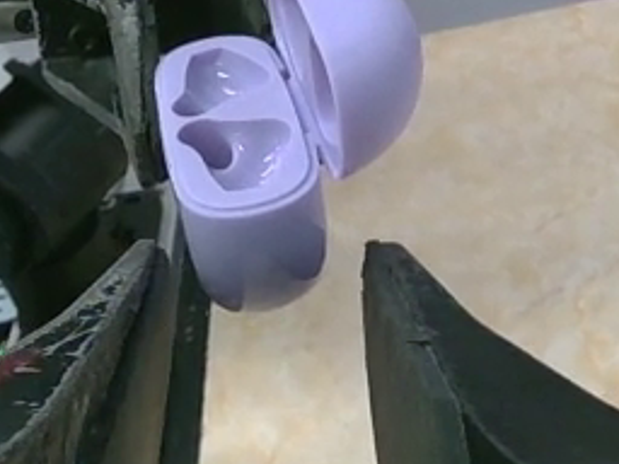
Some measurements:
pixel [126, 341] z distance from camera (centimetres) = 11
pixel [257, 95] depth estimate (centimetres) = 14
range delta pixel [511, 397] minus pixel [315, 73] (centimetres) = -4
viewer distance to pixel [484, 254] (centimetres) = 52
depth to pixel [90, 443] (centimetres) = 9
